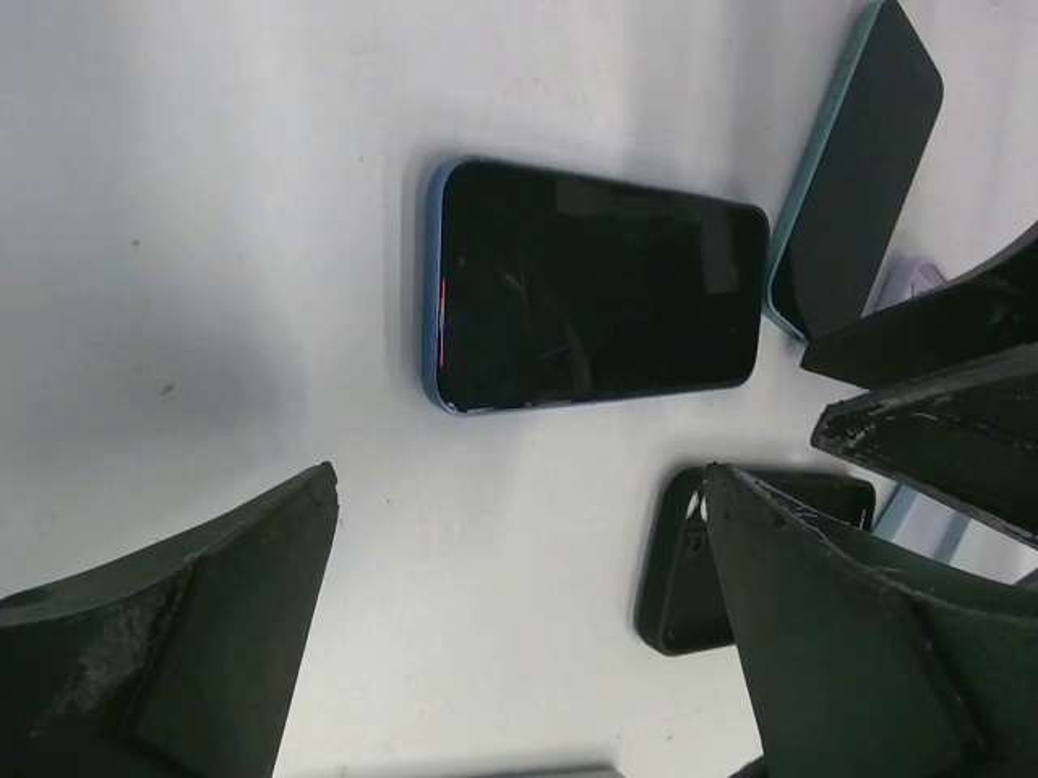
<question>If every pixel's y were replaced by height minus y, which side would the black phone case at (x=683, y=616) land on, left or right?</question>
<answer>right</answer>
<question>Was the camera aimed too far left to have the black phone case at (x=683, y=616) centred?</question>
<answer>yes</answer>
